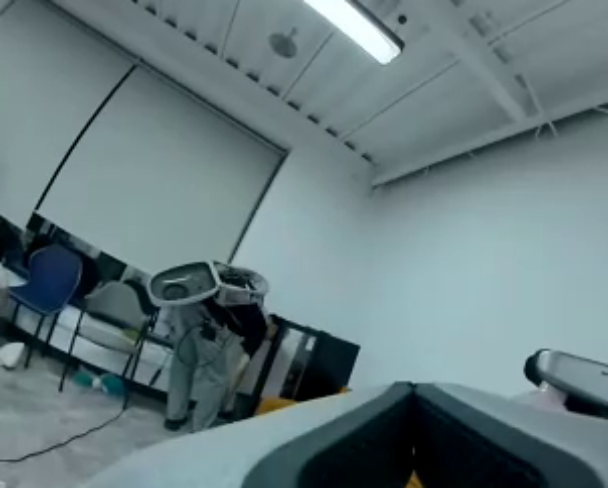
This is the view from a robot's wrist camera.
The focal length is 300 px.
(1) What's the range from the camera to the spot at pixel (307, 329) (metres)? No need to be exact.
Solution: Depth: 2.29 m.
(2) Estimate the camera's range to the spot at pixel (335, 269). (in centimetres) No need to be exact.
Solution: Depth: 333 cm.
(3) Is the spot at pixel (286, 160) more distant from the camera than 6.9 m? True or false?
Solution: false
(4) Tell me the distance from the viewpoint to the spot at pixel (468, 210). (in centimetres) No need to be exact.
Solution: Around 207 cm.
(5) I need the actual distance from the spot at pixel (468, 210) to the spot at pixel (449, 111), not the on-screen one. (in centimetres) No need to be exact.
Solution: I get 87 cm.
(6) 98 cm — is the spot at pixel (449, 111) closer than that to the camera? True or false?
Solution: false
